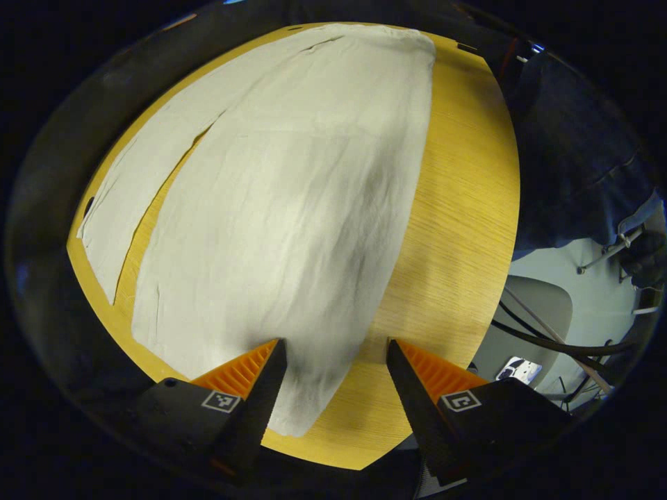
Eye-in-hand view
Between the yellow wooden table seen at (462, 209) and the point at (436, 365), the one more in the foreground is the point at (436, 365).
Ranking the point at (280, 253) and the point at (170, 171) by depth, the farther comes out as the point at (170, 171).
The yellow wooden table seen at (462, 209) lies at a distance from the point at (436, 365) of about 0.136 meters.
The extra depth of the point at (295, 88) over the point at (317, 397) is 0.046 meters.
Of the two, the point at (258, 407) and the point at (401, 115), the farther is the point at (401, 115).
